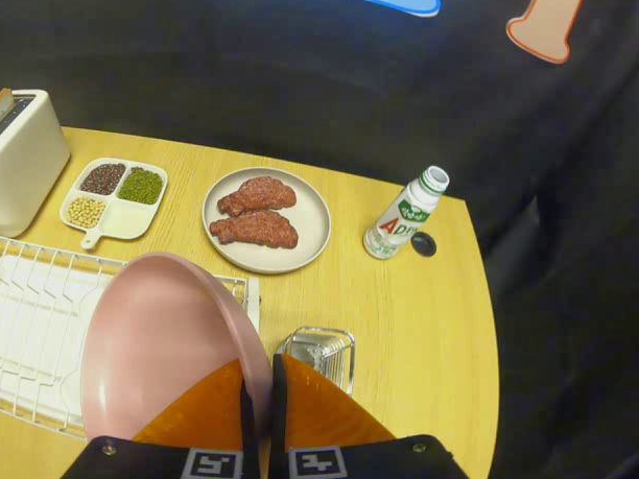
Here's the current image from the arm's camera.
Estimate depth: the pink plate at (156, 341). 19.6 cm
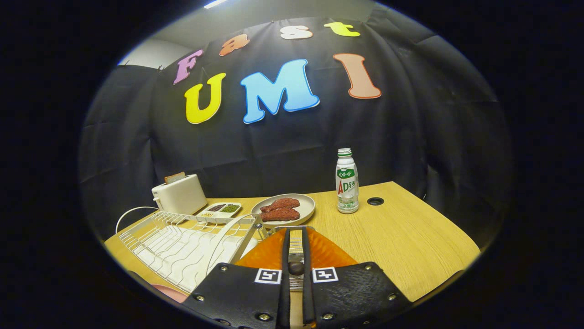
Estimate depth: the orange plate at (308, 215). 35.8 cm
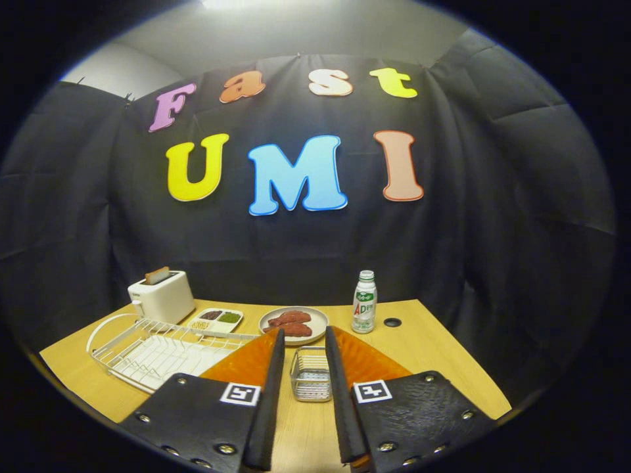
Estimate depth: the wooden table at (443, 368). 30.5 cm
